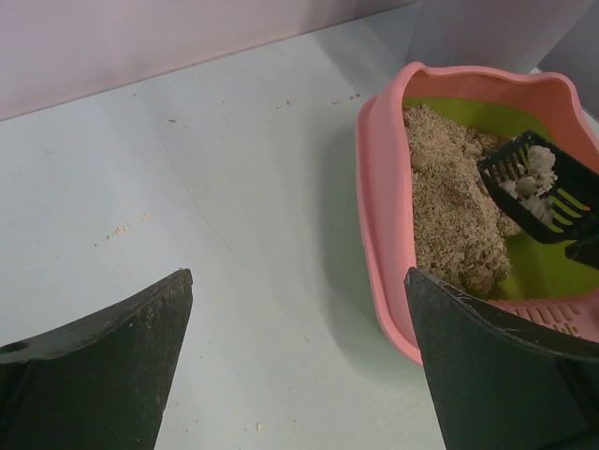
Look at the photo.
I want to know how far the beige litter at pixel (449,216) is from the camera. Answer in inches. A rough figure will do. It's about 19 in away.
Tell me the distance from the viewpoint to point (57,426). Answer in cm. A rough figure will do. Approximately 7 cm.
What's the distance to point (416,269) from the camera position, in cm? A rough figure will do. It's 14 cm away.
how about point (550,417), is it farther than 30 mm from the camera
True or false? true
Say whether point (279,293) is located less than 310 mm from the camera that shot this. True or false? false
